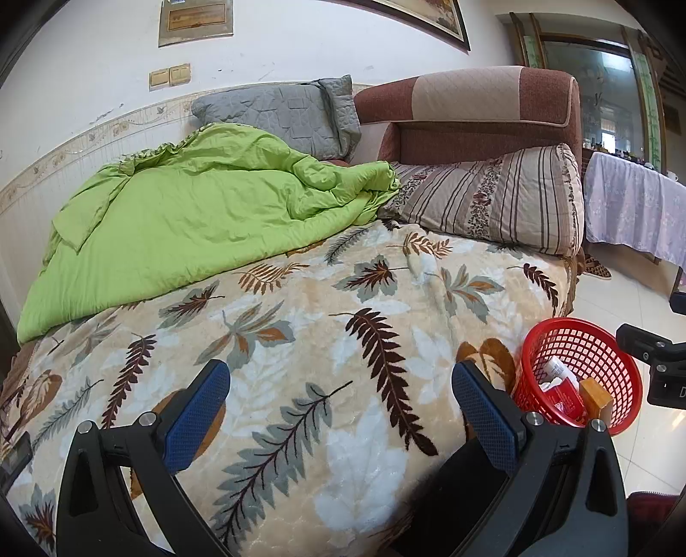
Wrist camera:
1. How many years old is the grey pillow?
Can't tell from the photo
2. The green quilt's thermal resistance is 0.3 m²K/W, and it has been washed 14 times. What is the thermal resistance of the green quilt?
The green quilt's thermal resistance is 0.3 m²K/W.
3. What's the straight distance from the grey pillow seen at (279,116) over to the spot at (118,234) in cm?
67.6 centimeters.
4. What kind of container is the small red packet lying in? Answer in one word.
Basket
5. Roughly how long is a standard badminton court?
A standard badminton court is about 13.4 metres long.
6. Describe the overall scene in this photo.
A bed-like surface with a leaf-patterned cover fills most of an indoor room, with a bright green quilt bunched up on it and pillows towards the back. White walls, a tiled floor and a cloth-covered table are also visible. Black gripper parts with blue pads reach in from the bottom edge.
